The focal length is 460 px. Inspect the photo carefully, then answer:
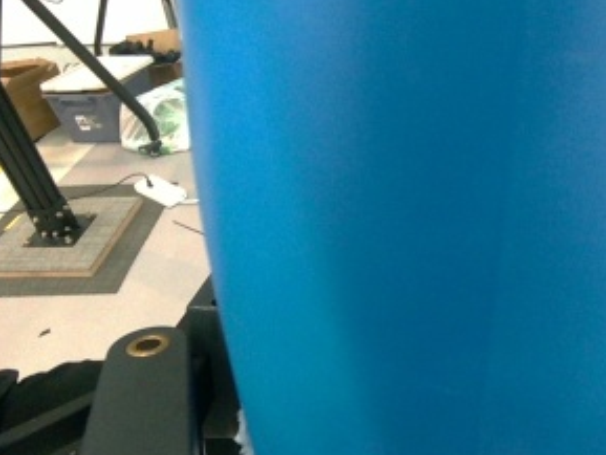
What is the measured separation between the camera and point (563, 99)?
0.040 meters

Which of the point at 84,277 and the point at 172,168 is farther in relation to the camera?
the point at 172,168

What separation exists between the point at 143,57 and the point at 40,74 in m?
0.524

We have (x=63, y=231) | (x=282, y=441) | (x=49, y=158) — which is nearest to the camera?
(x=282, y=441)

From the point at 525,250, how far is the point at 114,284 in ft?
5.256

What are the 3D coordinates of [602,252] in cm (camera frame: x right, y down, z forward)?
(3.2, 0.3, 4.6)

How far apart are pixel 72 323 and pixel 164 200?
25.04 inches

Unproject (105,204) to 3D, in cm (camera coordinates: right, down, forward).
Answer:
(-77.3, -9.0, 190.8)

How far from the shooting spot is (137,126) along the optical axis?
2.275 meters

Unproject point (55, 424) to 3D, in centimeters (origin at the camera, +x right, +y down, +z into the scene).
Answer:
(-4.0, 3.3, 7.9)

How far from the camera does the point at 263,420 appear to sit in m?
0.071

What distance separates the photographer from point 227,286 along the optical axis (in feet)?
0.213

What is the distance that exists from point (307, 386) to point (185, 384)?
25 mm

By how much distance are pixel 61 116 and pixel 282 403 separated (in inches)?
105.82

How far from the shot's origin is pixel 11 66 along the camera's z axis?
2.621m

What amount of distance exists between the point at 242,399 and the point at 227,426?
0.020 m

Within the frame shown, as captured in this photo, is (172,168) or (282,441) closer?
(282,441)

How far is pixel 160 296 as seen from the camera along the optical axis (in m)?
1.439

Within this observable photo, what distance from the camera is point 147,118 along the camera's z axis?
2.188 m

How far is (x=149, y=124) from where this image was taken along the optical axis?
2.199 meters

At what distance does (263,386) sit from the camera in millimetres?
67

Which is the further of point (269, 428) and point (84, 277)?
point (84, 277)

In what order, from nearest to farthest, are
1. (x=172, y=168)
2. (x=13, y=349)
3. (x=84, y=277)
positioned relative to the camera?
(x=13, y=349) → (x=84, y=277) → (x=172, y=168)
